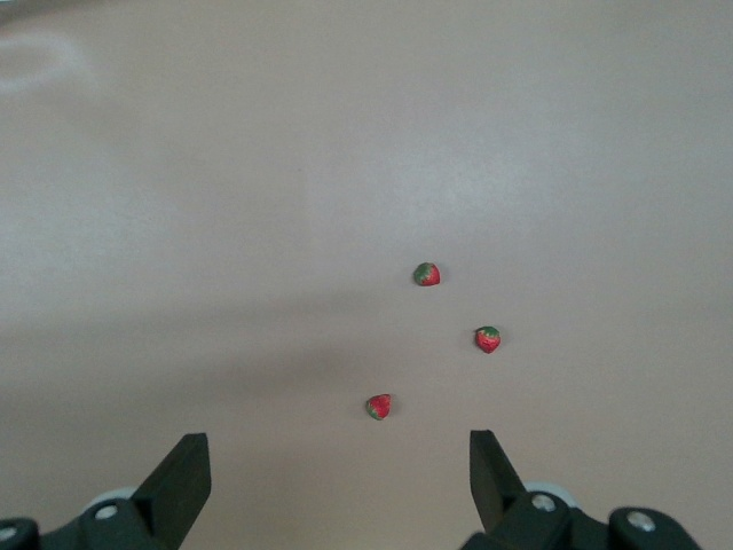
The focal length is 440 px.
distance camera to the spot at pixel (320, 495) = 67.1 cm
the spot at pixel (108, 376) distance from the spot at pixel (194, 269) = 21.4 cm
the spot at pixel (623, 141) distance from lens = 59.6 cm
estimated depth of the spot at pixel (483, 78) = 59.5 cm
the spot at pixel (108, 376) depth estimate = 66.2 cm
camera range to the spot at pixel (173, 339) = 65.2 cm
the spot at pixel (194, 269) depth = 64.1 cm
